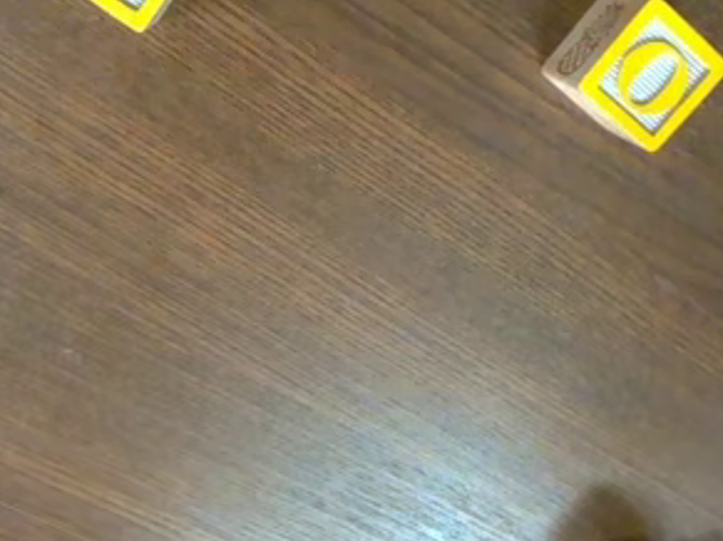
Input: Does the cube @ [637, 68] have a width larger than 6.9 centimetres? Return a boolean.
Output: false
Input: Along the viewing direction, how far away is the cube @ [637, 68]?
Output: around 212 millimetres
